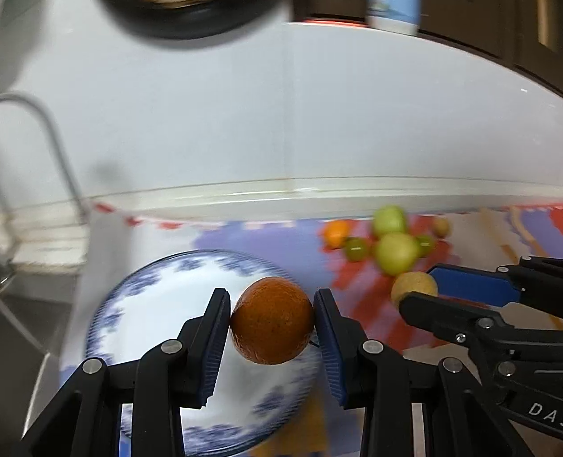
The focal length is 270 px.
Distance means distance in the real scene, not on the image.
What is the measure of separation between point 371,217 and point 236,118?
0.701ft

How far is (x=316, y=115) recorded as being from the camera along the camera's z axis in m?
0.284

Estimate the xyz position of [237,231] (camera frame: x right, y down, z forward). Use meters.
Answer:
(-0.054, 0.004, 0.335)

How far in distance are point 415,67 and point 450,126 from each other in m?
0.098

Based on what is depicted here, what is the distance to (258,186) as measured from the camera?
1.097ft

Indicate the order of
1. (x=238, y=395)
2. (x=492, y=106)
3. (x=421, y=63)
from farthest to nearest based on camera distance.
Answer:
(x=492, y=106) → (x=421, y=63) → (x=238, y=395)

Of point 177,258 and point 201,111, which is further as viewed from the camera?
point 177,258

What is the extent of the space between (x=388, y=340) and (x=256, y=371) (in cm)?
12.3

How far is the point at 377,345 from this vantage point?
77mm

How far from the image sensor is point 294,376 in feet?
0.631

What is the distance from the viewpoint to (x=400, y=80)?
0.258 metres

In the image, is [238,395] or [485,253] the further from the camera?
[485,253]

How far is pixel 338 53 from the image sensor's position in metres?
0.239

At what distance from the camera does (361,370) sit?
72mm

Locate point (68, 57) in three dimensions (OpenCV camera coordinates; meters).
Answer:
(-0.244, -0.199, 0.196)

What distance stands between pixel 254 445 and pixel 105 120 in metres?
0.356

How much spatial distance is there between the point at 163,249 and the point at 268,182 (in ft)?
0.498

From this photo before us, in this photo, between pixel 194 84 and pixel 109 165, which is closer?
pixel 194 84

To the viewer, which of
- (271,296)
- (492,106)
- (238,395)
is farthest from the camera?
(492,106)

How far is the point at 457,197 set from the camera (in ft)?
1.145

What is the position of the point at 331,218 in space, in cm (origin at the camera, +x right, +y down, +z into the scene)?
(6.5, -1.3, 35.4)

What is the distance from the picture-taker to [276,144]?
0.997 ft

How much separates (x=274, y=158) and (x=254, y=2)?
179 millimetres
